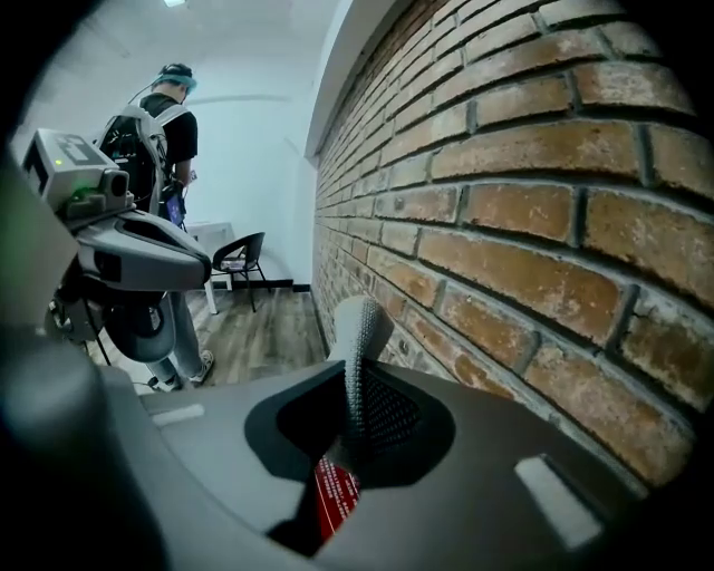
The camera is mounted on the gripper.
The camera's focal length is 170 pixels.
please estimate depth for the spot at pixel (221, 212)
That's 139.5 cm.
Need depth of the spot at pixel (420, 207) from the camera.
Somewhere near 23.6 cm.
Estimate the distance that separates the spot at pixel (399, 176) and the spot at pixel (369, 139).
roughly 23.2 cm
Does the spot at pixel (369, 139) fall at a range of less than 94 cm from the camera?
Yep.
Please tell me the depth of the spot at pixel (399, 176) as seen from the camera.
The spot at pixel (399, 176) sits about 27.7 cm away.
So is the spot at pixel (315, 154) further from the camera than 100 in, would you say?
Nope.
